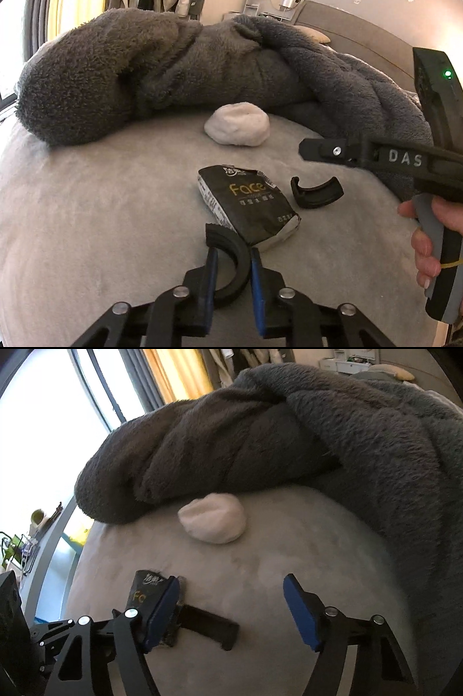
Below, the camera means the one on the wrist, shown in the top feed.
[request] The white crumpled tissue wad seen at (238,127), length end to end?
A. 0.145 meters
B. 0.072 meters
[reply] B
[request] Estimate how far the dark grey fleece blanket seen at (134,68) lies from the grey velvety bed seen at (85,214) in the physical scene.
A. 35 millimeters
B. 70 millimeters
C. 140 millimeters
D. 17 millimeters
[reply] C
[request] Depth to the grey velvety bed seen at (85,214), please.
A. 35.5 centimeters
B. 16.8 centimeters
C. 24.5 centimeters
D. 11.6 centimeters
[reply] D
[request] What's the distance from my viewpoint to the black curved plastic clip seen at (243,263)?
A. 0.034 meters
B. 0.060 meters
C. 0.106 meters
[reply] C
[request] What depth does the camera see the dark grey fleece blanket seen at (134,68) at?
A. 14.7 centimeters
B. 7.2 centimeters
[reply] A
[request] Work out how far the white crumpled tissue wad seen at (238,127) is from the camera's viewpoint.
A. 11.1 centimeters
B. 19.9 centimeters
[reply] B
